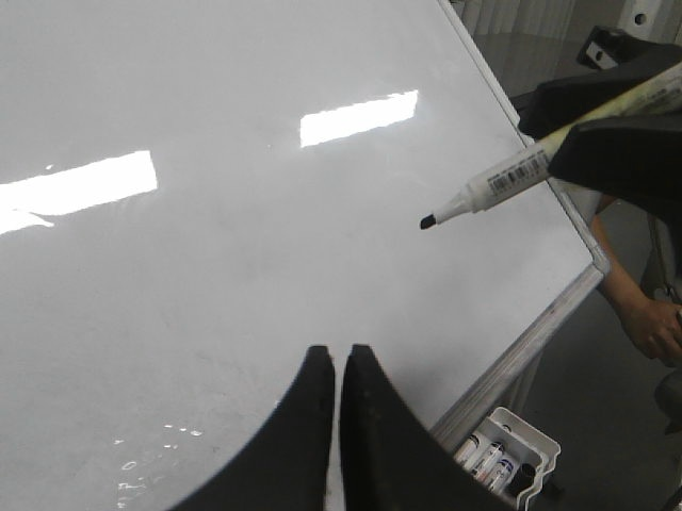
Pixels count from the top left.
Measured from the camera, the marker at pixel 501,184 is 8.5 inches away.
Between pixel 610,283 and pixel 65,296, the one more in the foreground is pixel 65,296.
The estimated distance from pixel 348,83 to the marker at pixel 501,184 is 9.0 inches.
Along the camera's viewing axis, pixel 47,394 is 8.3 inches out.
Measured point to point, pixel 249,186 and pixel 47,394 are 5.9 inches apart.
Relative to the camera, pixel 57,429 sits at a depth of 8.2 inches.
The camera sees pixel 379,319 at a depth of 13.2 inches.
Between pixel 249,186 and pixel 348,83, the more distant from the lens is pixel 348,83.
